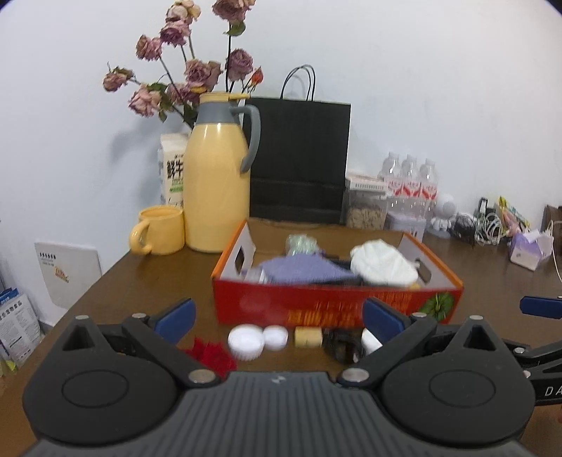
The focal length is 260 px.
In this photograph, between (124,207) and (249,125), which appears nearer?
(249,125)

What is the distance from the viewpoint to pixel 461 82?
596mm

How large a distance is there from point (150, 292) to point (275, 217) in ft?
1.18

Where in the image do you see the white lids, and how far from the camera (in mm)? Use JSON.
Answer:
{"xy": [246, 341], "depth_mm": 270}

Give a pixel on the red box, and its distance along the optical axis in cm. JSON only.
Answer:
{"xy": [316, 306], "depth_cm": 29.3}

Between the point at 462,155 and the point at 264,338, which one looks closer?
the point at 264,338

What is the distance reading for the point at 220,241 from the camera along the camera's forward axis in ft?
1.65

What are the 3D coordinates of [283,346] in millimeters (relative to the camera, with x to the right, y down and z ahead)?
(5, 129, 285)

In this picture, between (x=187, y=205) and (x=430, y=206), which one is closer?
(x=187, y=205)

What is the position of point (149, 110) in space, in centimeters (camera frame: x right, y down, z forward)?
(-26.8, -25.7, 45.1)

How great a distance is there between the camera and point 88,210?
74.3 cm

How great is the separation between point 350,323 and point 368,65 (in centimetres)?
68.3

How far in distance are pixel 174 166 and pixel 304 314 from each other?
427 mm

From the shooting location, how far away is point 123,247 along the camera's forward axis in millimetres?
789

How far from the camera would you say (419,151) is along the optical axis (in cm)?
68.7

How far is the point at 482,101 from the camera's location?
611 mm

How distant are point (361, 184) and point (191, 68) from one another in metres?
0.44

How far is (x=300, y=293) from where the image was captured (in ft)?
0.94

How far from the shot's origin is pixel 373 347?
26.5 centimetres
